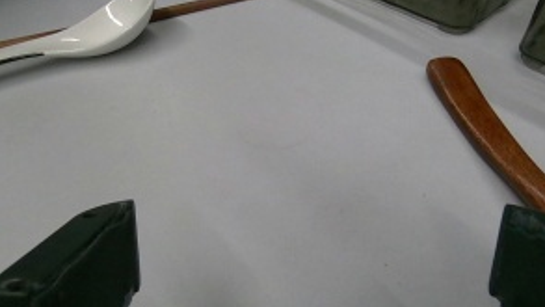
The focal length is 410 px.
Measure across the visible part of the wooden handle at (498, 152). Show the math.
Actual size ≈ 1.2 cm
Edge pixels: (487, 161), (514, 140)
Size in pixels = √((514 - 487)² + (161 - 140)²) = 34 px
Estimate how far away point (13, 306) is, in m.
0.05
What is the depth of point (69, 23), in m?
0.26
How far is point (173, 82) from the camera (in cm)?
20.4
